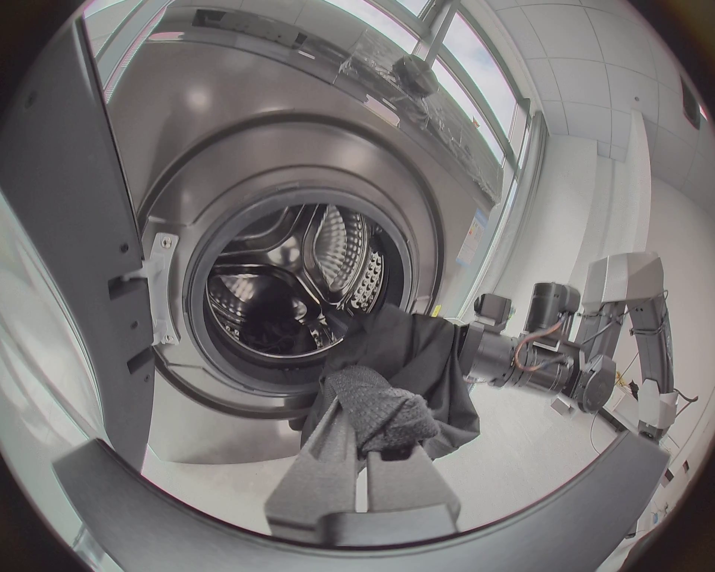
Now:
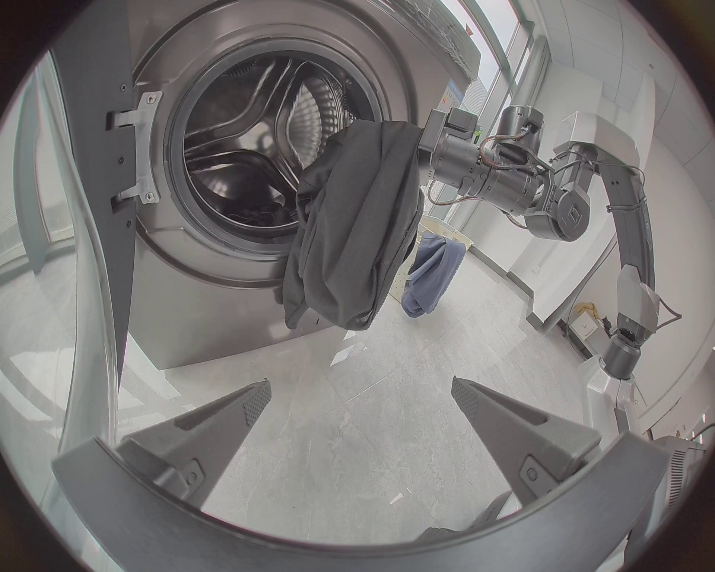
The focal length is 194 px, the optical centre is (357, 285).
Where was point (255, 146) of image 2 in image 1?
[281, 258]
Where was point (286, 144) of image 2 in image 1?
[312, 260]
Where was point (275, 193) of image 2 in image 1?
[297, 305]
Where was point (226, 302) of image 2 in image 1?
[240, 426]
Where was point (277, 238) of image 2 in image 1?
[297, 370]
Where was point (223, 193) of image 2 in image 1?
[246, 299]
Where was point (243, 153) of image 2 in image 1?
[269, 267]
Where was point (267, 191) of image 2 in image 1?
[290, 303]
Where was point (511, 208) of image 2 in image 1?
[538, 383]
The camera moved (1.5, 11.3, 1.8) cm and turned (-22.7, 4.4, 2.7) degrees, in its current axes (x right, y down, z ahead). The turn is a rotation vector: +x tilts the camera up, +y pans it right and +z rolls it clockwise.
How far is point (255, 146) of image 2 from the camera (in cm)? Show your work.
Match in image 1: (281, 258)
Lens distortion: too large to triangulate
Estimated depth ~ 38.1 cm
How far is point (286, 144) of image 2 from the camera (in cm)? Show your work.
Match in image 1: (312, 260)
Lens distortion: too large to triangulate
Estimated depth ~ 42.0 cm
